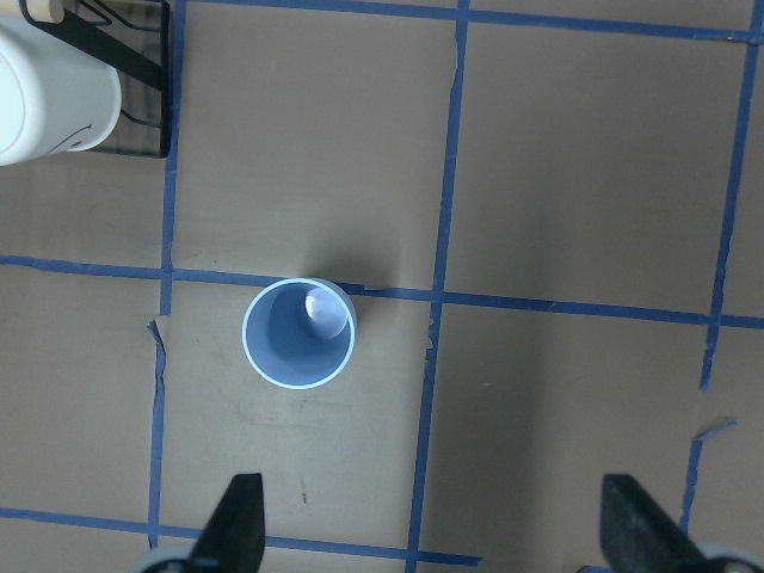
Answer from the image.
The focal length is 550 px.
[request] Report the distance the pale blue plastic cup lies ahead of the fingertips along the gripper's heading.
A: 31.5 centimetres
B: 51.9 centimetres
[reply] A
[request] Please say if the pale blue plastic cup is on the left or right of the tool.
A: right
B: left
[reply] B
